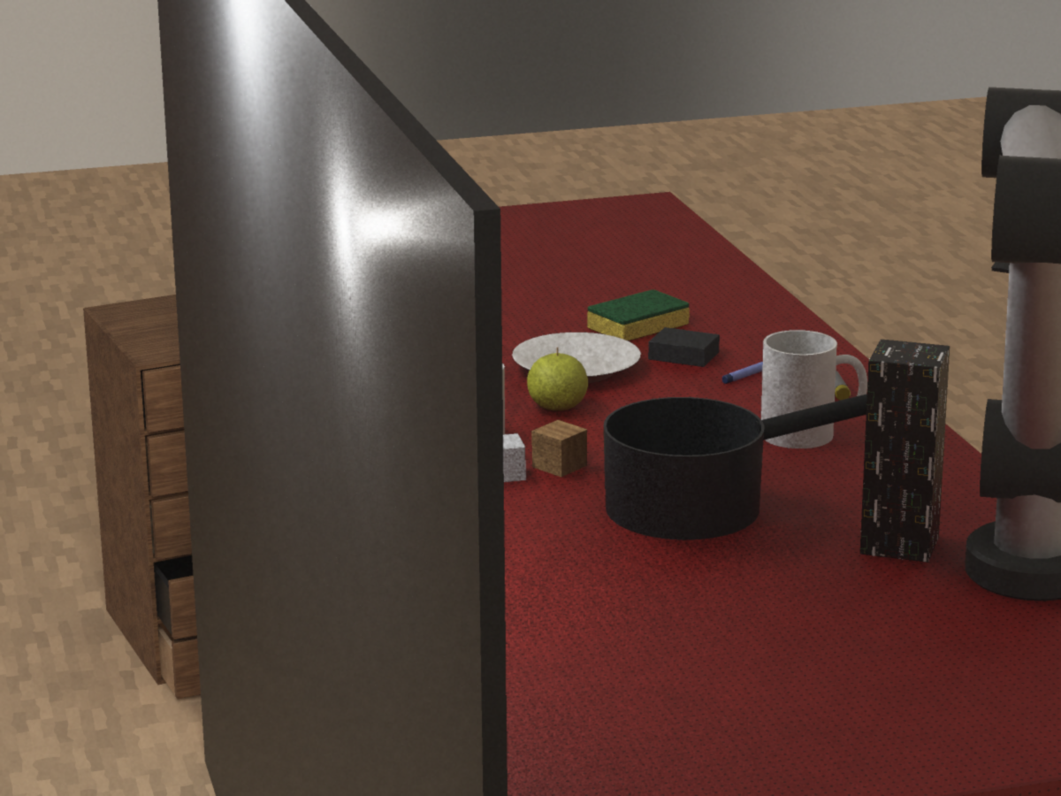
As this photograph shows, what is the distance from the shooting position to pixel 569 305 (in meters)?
3.26

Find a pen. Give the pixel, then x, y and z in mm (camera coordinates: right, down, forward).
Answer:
[743, 373], at (259, -30, 2996)

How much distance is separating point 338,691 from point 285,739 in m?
0.45

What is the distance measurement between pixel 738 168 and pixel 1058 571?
473.8 cm

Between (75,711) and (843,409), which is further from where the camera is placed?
(75,711)

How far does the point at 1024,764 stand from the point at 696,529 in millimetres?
535

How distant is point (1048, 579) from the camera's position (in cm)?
240.6

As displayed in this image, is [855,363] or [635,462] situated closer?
[635,462]

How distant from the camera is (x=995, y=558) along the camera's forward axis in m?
2.43

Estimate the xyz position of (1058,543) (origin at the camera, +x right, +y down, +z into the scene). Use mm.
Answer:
(521, 144, 2428)

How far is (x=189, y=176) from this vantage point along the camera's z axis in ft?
10.87

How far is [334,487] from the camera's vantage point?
245.4 centimetres

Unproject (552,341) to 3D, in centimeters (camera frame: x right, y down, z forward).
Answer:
(2.7, -7.0, 308.3)

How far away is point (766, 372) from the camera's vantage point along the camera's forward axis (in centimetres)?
278.7

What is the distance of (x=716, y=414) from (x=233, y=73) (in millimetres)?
685

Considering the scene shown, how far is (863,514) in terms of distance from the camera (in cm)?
250.6

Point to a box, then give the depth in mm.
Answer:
(904, 449), 2468 mm

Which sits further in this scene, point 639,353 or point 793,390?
point 639,353

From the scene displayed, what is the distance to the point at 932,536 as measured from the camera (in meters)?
2.51
